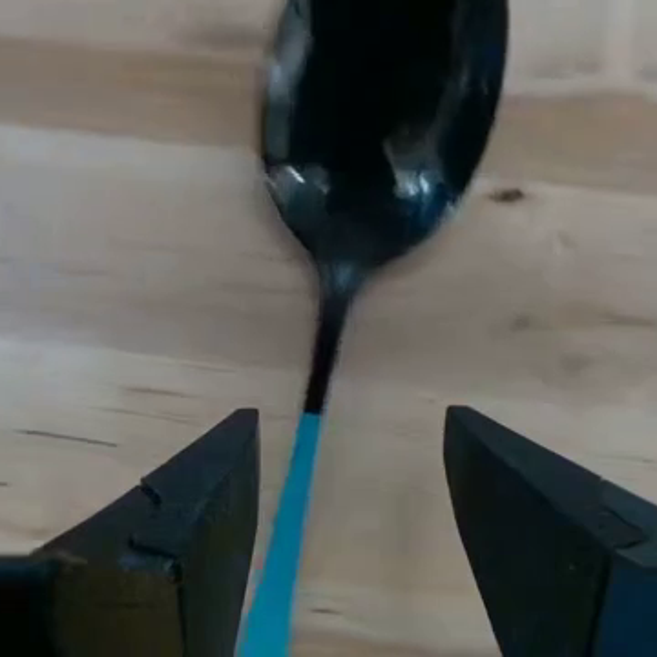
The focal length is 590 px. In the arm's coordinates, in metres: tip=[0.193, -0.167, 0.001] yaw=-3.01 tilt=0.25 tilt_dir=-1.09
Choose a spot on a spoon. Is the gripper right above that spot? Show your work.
Spoon: at (384, 90)
Spot straight below the gripper: (356, 407)
Offset right in the image ≈ 0.004 m
Offset up in the image ≈ 0.064 m
Image right, in the arm's axes = (cos(yaw), sin(yaw)) = (cos(-3.01), sin(-3.01)) = (-0.991, -0.131)
Image up, in the arm's axes = (-sin(yaw), cos(yaw)) = (0.131, -0.991)
Move = offset right · image right + offset up · image up = 0.004 · (-0.991, -0.131) + 0.064 · (0.131, -0.991) = (0.004, -0.064) m
New position = tip + move = (0.193, -0.167) + (0.004, -0.064) = (0.197, -0.231) m
Length of the move = √(0.004² + (-0.064)²) = 0.064 m
Lined up (within 0.02 m)? 0.064 ≥ 0.02, so no
